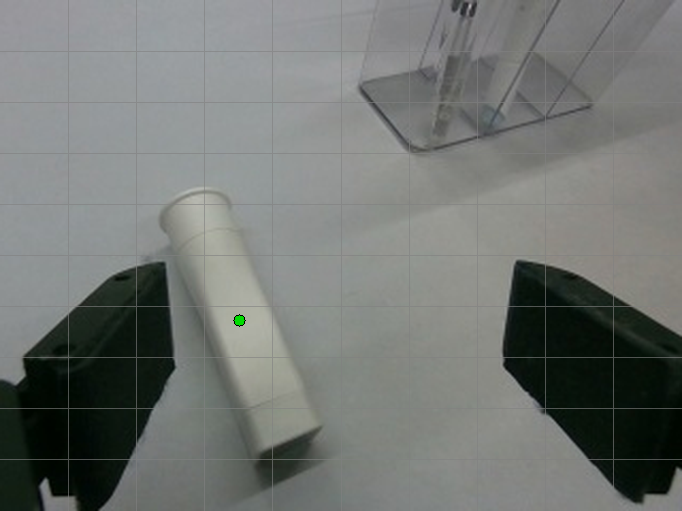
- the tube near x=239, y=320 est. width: 2 centimetres.
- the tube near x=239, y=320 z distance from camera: 14 centimetres.
